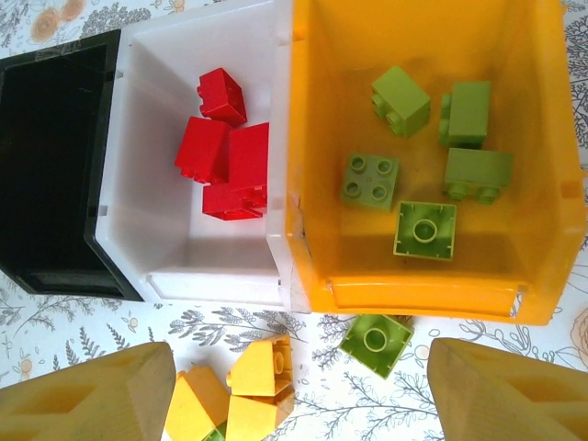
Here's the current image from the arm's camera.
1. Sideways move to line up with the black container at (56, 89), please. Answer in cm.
left: 20.1 centimetres
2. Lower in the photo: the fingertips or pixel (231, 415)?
pixel (231, 415)
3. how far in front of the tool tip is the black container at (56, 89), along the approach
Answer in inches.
9.8 inches
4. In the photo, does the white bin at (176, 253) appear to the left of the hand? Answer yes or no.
yes
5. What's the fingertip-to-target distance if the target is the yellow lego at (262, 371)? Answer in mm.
134 millimetres
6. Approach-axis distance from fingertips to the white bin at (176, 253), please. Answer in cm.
16.2 centimetres
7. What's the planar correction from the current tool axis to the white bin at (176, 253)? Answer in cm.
left: 8.9 centimetres / down: 6.3 centimetres
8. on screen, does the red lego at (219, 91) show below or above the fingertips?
above
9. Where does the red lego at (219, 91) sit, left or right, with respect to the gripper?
left
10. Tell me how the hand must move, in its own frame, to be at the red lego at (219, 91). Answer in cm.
left: 5.5 centimetres / up: 4.7 centimetres / forward: 20.0 centimetres
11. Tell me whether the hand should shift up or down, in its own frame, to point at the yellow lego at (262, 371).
down
